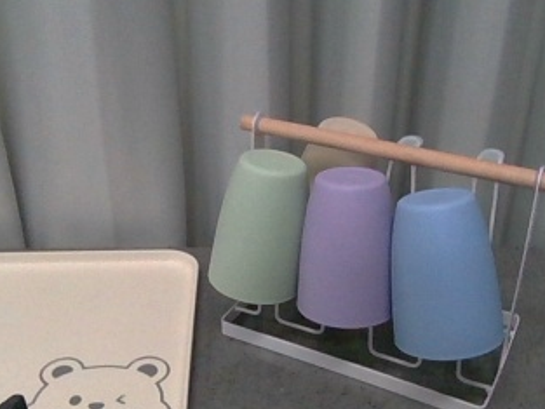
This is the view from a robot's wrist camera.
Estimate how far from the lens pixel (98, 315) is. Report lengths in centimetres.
about 63.4 centimetres

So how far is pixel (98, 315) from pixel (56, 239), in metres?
about 0.153 metres

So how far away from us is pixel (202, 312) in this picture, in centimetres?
about 64.6 centimetres

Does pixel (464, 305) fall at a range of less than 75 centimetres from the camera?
yes

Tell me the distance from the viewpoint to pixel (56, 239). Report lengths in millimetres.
about 750 millimetres

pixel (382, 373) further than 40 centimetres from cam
yes

